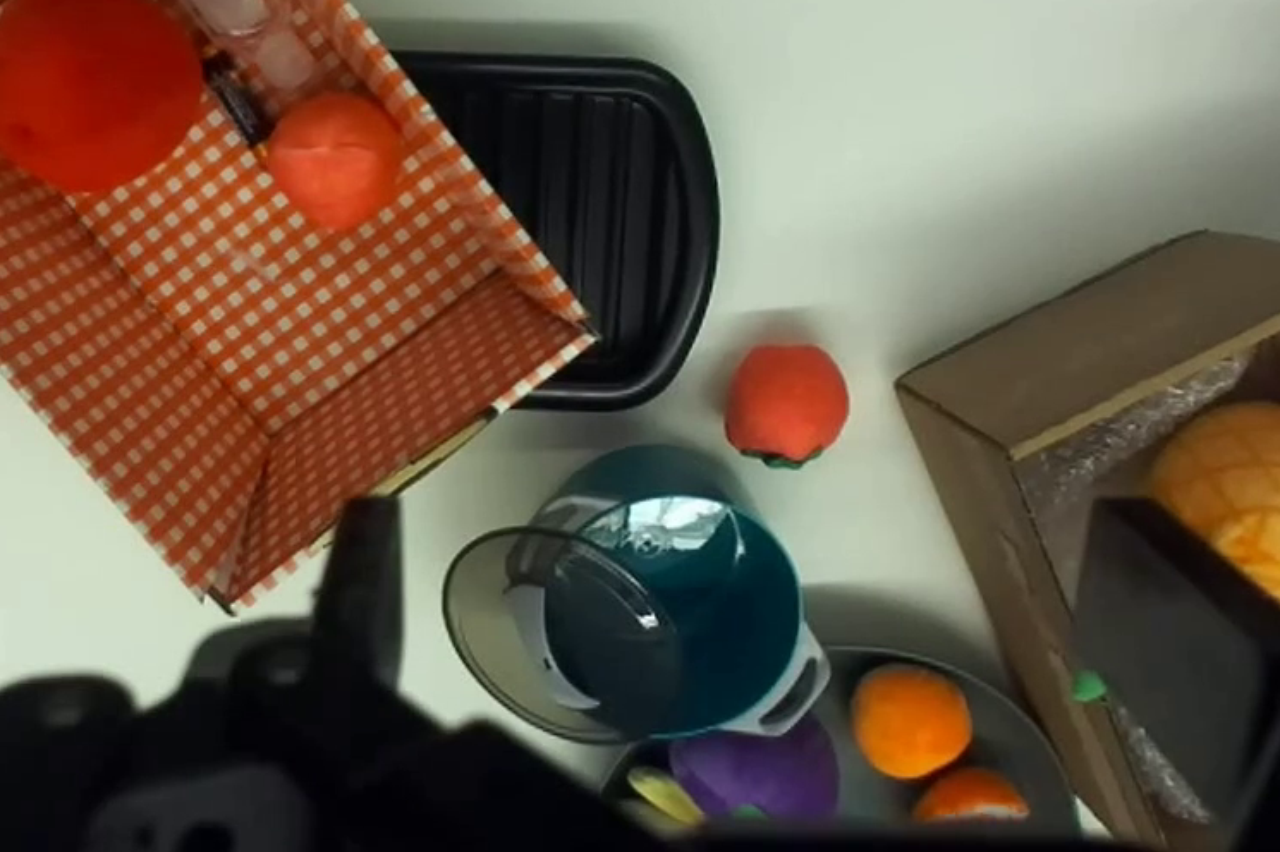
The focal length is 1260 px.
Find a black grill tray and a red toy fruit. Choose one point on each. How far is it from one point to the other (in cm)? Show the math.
Black grill tray: pixel (652, 222), depth ≈ 55.6 cm
Red toy fruit: pixel (784, 401), depth ≈ 54.7 cm
Difference across the image ≈ 9.7 cm
Depth difference = 55.6 - 54.7 = 0.9 cm
Straight-line distance = √(difference across the image² + depth difference²) = √(9.7² + 0.9²) = 9.7 cm
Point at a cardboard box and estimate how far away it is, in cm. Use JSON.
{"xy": [961, 495], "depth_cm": 56.1}
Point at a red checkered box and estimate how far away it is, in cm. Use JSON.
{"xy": [26, 340], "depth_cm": 46.7}
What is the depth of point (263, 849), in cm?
11.6
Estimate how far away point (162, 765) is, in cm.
11.0
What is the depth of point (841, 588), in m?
0.619
